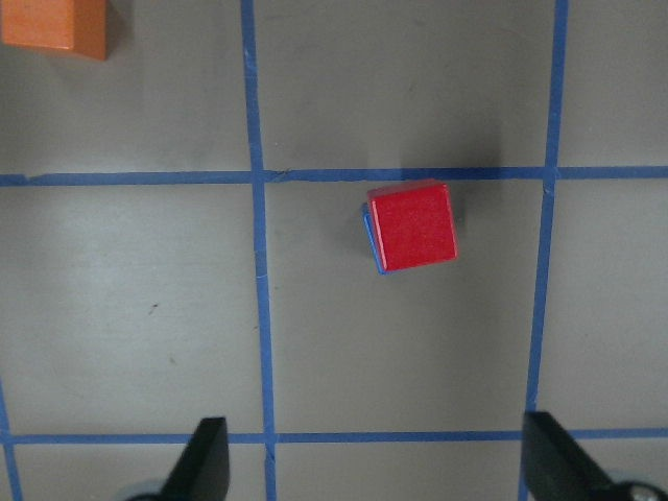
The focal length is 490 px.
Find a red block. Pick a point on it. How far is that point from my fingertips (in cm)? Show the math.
Where the fingertips would meet: pixel (371, 425), depth: about 16.0 cm
Red block: pixel (411, 213), depth: about 30.4 cm
Forward = object depth - fingertip depth = 30.4 - 16.0 = 14.4 cm
Right of the fingertips: about 3.6 cm
Down from the fingertips: about -8.1 cm
Total distance = sqrt(forward^2 + right^2 + down^2) = sqrt(14.4^2 + 3.6^2 + (-8.1)^2) = 16.9 cm
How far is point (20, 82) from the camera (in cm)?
37.8
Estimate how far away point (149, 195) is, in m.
0.398
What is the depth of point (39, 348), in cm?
42.8
